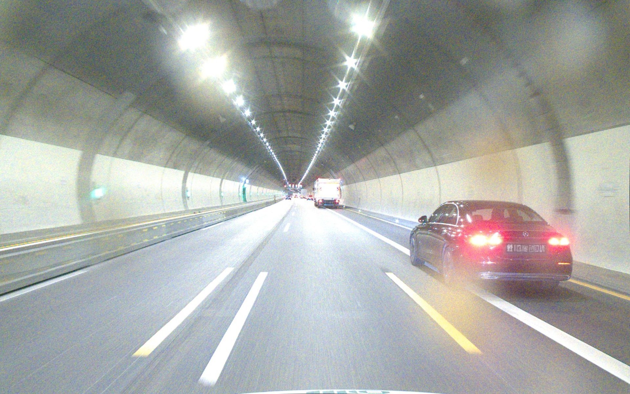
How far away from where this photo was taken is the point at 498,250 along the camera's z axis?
24.6 ft

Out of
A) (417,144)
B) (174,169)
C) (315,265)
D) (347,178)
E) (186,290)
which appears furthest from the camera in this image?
(347,178)

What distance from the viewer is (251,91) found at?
34.8 meters

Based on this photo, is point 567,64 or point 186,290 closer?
point 186,290

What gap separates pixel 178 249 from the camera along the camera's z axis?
1480 cm

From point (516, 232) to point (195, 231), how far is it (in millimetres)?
15757

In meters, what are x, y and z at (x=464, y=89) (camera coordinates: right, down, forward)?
(4.96, -3.40, 18.21)

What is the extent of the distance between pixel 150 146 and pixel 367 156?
2083cm

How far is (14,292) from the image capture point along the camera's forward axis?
8.08 meters

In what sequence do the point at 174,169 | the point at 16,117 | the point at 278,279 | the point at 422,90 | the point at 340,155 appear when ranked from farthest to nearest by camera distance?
the point at 340,155
the point at 174,169
the point at 422,90
the point at 16,117
the point at 278,279

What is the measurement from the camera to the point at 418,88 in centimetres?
2204

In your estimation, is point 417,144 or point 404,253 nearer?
point 404,253

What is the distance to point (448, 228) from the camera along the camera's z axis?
9.42m

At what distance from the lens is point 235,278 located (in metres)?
9.72

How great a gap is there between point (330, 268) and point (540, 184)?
26.6 feet

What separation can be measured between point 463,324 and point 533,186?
438 inches

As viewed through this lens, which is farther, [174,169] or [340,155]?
[340,155]

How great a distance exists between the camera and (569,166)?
13.9 metres

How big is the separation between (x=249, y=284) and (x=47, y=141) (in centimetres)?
1431

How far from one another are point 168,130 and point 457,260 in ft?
88.2

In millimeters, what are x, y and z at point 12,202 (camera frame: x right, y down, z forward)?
(-10307, 266, 17729)

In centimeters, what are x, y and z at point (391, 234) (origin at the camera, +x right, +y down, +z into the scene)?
(282, 154, 2105)

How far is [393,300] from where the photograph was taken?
7902 mm
